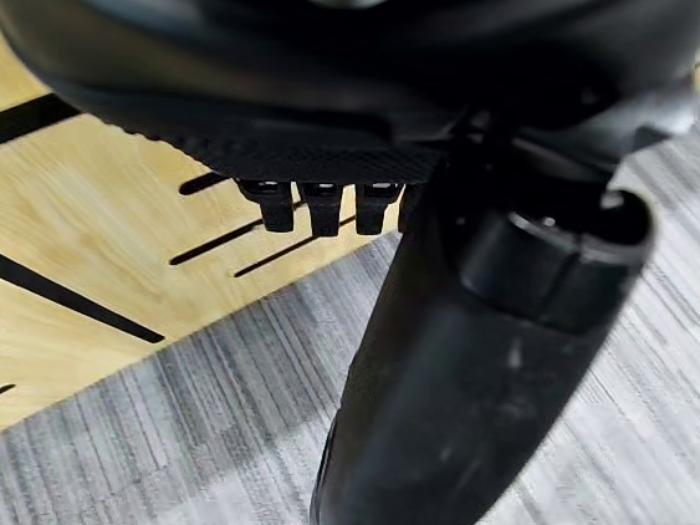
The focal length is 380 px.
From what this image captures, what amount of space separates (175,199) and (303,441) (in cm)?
40.6

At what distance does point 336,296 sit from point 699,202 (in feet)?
2.470

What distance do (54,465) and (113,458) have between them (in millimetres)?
76

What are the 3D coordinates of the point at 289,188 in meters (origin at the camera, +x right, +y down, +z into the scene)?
(-0.021, -0.026, 0.133)

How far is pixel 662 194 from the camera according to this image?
74.7cm

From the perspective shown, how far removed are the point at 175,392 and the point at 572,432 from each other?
0.603 m

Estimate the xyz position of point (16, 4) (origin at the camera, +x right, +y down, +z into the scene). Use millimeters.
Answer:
(-39, -30, 46)

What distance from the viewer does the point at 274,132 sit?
2.30 inches

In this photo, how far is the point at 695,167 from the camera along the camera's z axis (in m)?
0.781

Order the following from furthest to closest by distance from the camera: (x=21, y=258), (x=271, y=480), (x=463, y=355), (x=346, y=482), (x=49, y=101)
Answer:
1. (x=271, y=480)
2. (x=21, y=258)
3. (x=49, y=101)
4. (x=346, y=482)
5. (x=463, y=355)

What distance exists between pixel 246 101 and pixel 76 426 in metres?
0.649

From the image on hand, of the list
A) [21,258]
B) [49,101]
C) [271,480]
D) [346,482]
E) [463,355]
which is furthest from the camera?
[271,480]

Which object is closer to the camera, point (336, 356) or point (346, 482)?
point (346, 482)

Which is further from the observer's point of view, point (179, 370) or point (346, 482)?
point (179, 370)

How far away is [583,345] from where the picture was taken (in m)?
0.048

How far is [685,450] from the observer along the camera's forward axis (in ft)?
1.857

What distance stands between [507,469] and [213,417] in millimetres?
568

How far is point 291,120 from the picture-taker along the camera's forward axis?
0.180ft

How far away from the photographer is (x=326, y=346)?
0.596 metres

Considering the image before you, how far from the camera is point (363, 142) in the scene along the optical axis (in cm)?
6.0

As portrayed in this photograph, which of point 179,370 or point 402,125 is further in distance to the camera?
point 179,370

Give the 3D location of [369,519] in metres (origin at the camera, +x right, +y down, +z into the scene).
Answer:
(0.004, 0.052, 0.074)

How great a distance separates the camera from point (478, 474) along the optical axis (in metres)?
0.060
